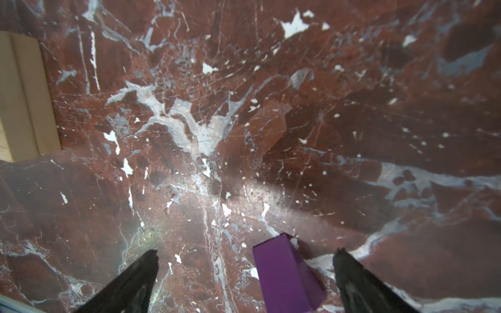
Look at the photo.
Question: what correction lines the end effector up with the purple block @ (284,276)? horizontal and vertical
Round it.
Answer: Move 3 centimeters to the right and 3 centimeters down to align with the purple block @ (284,276).

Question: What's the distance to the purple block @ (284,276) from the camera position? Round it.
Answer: Maybe 11 centimeters.

